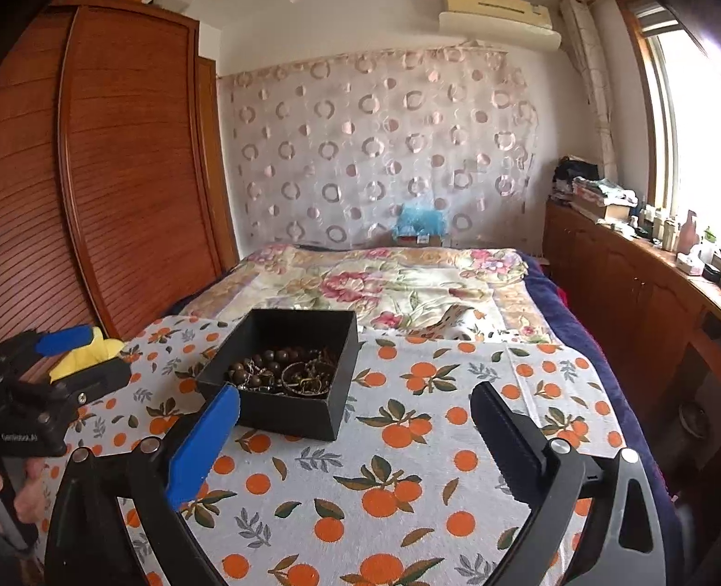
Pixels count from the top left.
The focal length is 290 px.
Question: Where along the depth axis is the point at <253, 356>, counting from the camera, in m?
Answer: 0.306 m

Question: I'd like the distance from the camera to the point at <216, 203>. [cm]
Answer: 197.1 cm

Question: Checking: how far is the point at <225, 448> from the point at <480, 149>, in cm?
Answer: 208.9 cm

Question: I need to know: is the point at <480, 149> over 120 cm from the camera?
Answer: yes

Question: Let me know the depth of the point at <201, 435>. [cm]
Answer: 7.1 cm

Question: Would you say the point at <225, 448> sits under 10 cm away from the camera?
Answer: no

